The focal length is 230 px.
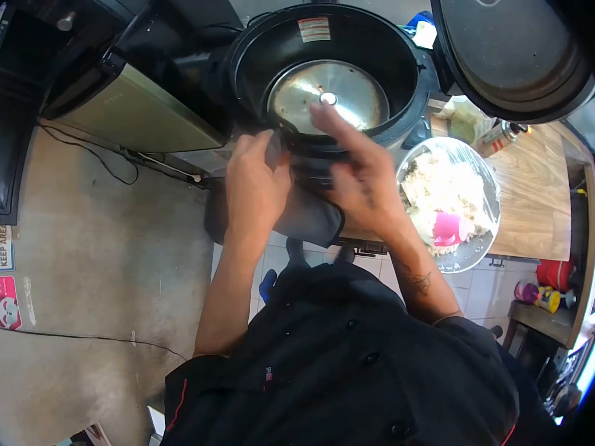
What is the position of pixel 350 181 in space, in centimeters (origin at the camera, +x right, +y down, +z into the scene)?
(6.2, -4.7, 25.6)

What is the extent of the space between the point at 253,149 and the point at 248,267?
15.5 centimetres

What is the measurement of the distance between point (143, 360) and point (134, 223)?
2.488 feet

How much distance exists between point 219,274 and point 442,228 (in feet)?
1.504

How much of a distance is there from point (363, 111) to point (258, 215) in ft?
1.257

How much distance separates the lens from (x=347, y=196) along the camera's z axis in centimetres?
26.3

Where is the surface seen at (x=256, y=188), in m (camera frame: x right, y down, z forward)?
(-0.049, -0.042, 0.272)

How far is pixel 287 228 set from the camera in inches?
25.22

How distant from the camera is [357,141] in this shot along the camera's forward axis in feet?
0.764

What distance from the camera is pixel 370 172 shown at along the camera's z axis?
9.43 inches

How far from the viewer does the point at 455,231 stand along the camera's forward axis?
0.421m

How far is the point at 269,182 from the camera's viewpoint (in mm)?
282

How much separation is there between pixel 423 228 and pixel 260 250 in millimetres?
394

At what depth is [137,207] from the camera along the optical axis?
870 mm

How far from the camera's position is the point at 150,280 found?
96.2cm

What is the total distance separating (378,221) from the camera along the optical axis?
0.263m

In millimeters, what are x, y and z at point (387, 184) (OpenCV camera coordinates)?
(104, -45, 248)
